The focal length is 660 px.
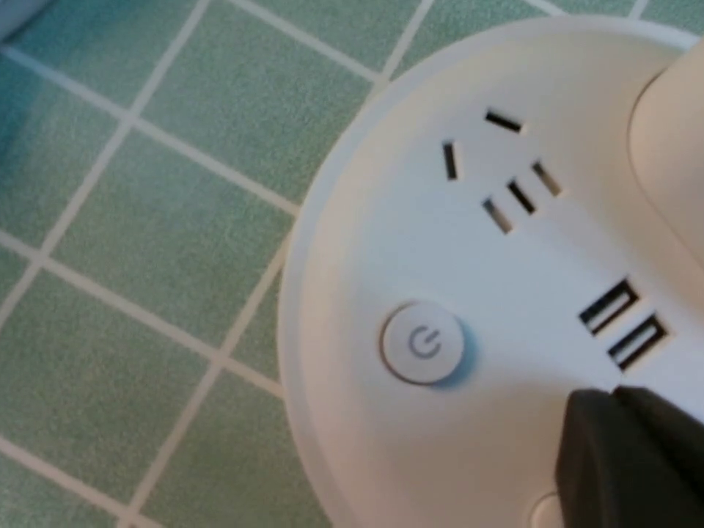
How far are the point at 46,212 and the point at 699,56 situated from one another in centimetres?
13.2

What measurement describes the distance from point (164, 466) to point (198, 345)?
0.026 meters

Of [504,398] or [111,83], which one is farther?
[111,83]

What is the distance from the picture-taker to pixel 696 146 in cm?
10.5

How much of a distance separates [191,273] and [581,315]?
3.27 inches

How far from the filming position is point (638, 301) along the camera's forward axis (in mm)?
120

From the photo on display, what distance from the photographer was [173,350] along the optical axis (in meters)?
0.147

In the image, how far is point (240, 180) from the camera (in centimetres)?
15.2

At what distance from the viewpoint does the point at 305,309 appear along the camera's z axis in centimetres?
12.0

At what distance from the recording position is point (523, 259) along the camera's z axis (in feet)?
0.393

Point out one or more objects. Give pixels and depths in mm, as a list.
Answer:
- round power button [424,343]: 116 mm

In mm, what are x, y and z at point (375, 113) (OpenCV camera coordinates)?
(4, -28, 126)

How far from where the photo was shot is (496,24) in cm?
15.9

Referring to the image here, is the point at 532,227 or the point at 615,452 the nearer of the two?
the point at 615,452

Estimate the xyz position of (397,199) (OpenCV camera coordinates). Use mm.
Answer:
(8, -12, 121)

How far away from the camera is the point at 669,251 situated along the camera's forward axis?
12.0 centimetres

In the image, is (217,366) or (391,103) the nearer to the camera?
(391,103)

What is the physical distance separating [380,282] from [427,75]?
0.134 ft
